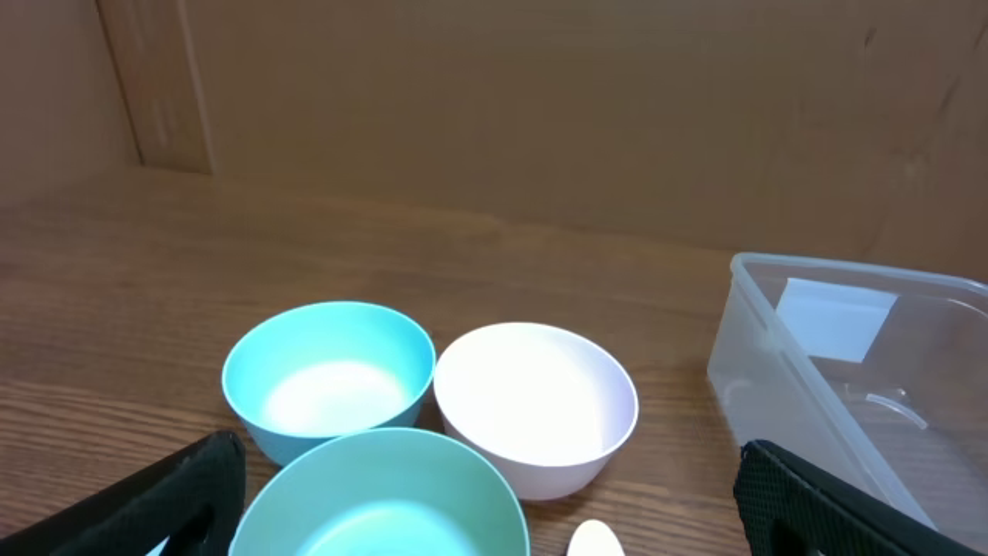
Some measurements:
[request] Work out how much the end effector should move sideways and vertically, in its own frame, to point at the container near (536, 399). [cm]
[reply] 2.8 centimeters to the right, 15.1 centimeters down
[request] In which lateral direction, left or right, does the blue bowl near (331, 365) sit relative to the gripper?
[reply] Left
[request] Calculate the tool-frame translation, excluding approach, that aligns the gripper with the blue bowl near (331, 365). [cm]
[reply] 11.5 centimeters to the left, 13.5 centimeters down
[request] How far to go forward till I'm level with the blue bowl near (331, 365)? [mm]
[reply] About 217 millimeters
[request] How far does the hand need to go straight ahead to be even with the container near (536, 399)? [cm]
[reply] About 20.1 centimeters
